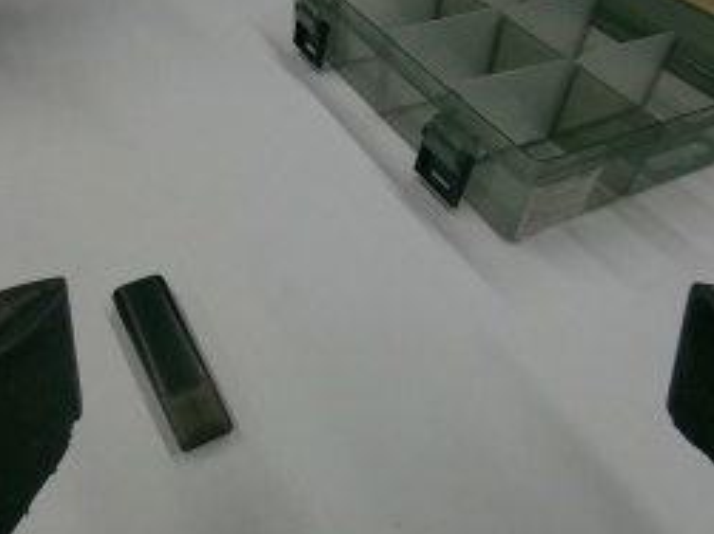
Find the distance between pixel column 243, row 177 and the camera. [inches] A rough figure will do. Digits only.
10
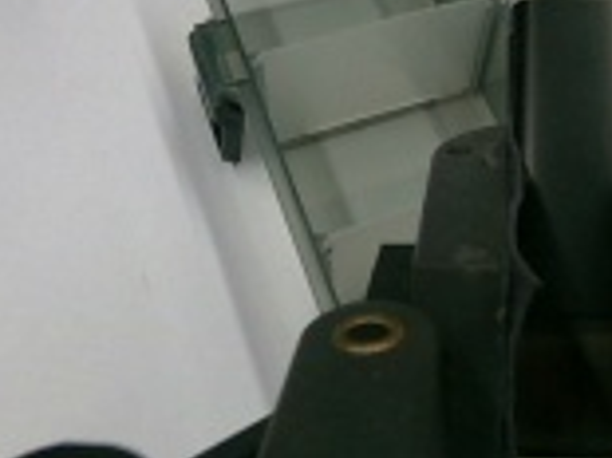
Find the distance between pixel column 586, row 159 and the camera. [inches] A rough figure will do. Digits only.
3
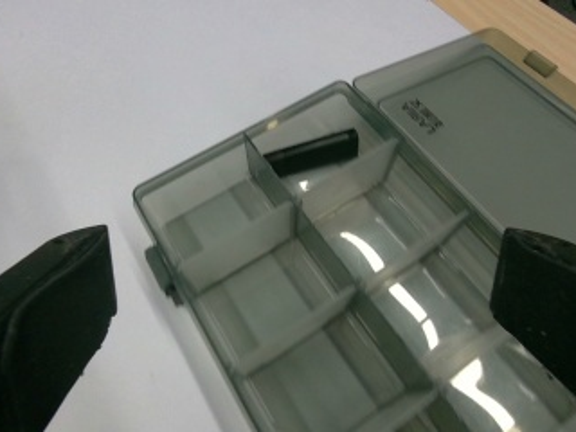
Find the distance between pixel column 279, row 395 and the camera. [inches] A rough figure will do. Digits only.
7
